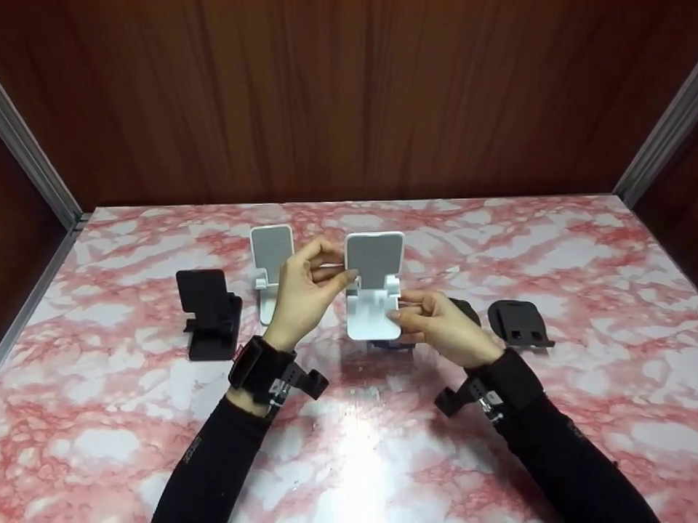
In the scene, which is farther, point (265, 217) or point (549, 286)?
point (265, 217)

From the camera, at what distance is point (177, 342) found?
0.575 metres

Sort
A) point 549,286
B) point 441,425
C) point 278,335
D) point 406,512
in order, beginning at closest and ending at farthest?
point 278,335, point 406,512, point 441,425, point 549,286

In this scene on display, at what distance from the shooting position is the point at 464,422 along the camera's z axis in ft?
1.691

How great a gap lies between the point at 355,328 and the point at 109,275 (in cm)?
48.3

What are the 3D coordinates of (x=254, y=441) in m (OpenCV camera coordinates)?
(-0.103, 0.194, 0.404)

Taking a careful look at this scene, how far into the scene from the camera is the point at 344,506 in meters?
0.443

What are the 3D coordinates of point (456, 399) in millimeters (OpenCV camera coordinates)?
(123, 159, 457)

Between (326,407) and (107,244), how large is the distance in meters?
0.535

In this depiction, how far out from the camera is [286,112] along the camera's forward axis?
0.689 meters

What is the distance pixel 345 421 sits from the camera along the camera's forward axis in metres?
0.508

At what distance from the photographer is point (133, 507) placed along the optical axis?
42.7 cm

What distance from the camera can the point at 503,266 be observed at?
704 mm

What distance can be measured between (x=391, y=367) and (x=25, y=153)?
0.749 metres

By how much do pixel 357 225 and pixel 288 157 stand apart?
19.2 cm

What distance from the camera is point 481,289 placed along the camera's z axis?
0.666 meters

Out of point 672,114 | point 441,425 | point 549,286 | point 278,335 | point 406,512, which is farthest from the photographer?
point 672,114

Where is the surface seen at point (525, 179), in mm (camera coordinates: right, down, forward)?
(367, -173, 844)

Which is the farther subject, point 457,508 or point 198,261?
point 198,261

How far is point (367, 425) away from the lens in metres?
0.506

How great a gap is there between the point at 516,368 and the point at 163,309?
1.722ft

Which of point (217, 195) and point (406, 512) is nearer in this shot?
point (406, 512)

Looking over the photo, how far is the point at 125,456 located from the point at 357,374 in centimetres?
32.2
